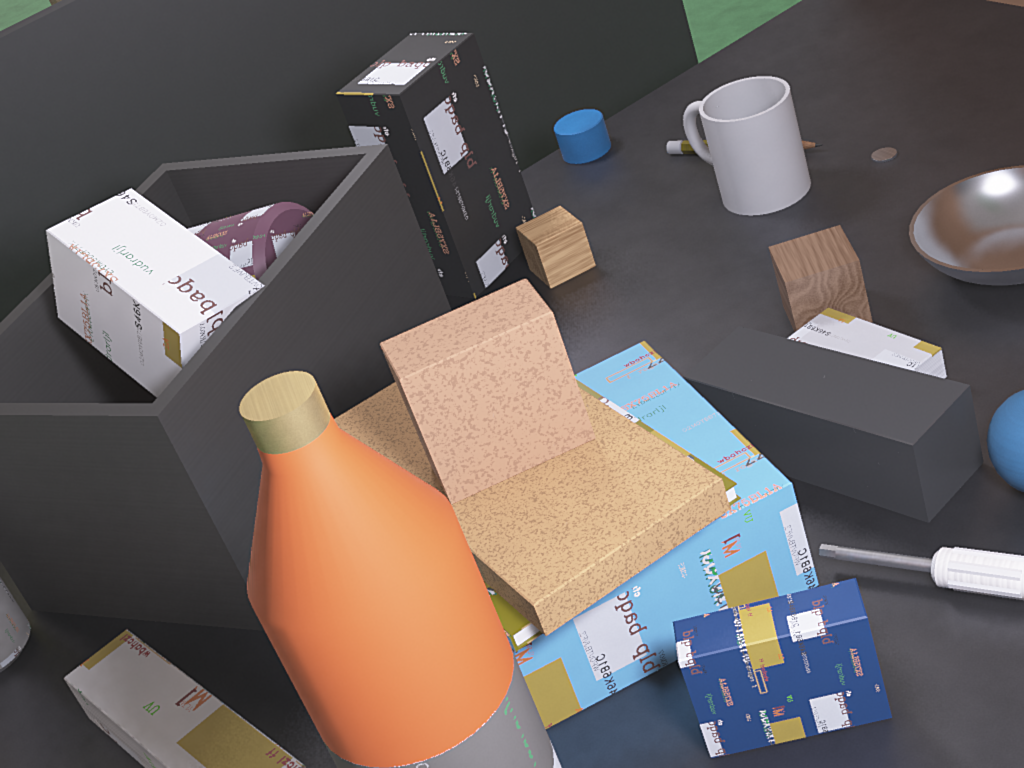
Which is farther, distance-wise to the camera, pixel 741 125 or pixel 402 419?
pixel 741 125

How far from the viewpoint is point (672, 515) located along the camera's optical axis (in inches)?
31.44

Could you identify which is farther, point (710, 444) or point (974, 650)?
point (710, 444)

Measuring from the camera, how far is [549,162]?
1.40 meters

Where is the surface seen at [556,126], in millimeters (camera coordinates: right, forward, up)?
(38, 1384, 222)

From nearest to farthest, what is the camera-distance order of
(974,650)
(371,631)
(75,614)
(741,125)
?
(371,631), (974,650), (75,614), (741,125)

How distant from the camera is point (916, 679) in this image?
2.642ft

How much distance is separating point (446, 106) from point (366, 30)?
17.76 inches

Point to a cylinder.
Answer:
[582,136]

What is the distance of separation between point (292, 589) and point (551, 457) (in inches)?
10.96

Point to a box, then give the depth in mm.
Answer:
(446, 153), 1198 mm

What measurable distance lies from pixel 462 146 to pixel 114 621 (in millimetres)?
433

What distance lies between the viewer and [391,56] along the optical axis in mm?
1215

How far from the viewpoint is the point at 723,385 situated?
95.8 cm

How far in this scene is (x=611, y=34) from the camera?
1775mm

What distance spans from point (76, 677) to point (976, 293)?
24.32 inches

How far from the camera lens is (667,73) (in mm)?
1836

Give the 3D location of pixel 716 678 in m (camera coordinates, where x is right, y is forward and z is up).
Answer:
(0.098, 0.772, -0.142)

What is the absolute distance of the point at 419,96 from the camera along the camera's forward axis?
116.7 cm
